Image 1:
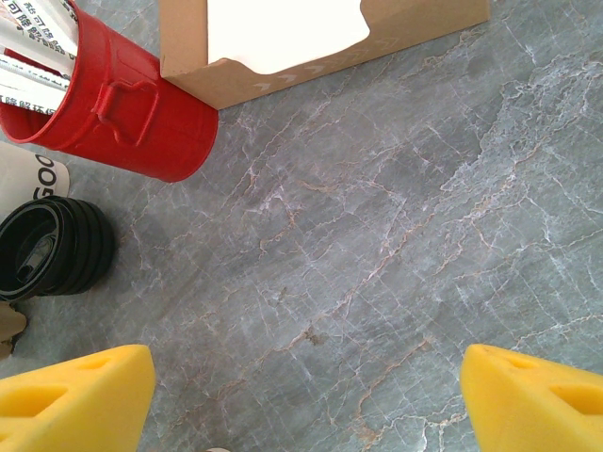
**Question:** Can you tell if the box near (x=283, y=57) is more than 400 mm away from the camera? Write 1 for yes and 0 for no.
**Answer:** 0

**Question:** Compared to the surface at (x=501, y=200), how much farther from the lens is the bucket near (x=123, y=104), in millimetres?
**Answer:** 31

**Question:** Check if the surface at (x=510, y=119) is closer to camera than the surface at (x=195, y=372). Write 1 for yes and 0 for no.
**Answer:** 1

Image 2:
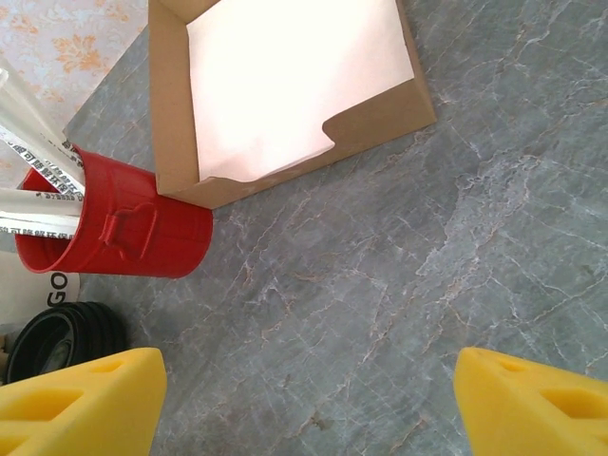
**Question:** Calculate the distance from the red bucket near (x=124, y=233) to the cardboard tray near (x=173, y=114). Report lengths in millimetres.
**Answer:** 127

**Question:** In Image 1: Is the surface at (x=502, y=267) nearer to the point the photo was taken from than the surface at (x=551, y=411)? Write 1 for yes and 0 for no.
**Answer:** 0

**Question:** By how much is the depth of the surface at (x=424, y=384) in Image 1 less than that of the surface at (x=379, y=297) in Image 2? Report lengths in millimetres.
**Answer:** 43

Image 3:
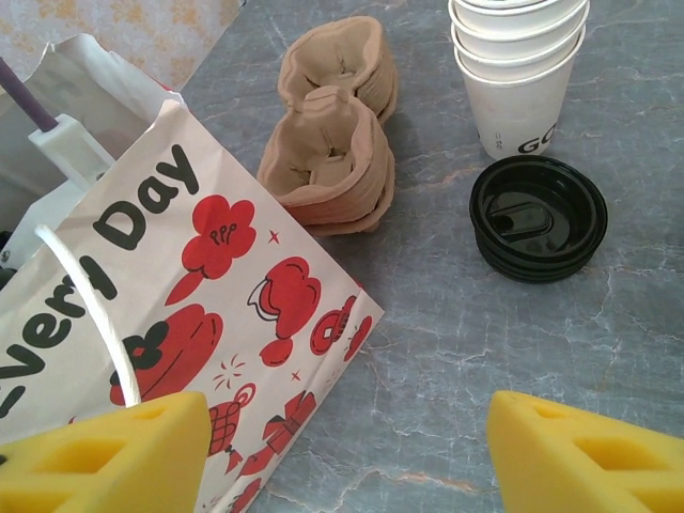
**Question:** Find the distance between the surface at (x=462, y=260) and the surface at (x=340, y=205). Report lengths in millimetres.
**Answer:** 119

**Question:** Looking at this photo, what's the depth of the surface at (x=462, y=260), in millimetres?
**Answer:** 359

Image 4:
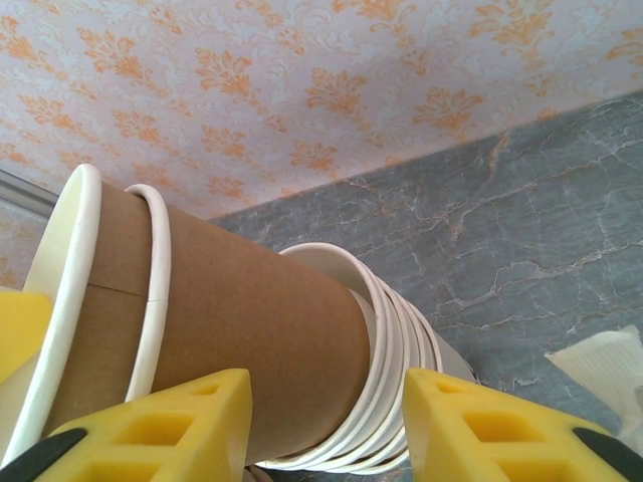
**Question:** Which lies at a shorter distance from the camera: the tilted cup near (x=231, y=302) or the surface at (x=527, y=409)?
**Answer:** surface at (x=527, y=409)

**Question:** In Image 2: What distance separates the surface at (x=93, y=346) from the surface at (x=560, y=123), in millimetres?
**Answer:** 392

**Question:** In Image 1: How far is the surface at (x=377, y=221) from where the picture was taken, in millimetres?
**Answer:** 228

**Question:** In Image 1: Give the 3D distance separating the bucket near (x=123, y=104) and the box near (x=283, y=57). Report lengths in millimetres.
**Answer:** 113

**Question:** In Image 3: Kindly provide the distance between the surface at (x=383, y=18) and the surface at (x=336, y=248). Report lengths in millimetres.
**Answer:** 327

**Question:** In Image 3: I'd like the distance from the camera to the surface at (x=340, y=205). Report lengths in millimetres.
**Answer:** 322

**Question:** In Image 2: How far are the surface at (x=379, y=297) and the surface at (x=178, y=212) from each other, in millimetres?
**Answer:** 171

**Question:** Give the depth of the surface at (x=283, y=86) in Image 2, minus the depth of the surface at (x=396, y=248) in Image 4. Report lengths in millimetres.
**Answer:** -49

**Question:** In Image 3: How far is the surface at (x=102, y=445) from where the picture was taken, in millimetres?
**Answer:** 70

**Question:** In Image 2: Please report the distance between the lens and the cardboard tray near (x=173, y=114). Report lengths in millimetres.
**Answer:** 330

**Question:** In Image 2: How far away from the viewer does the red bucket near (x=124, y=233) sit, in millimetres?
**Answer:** 258

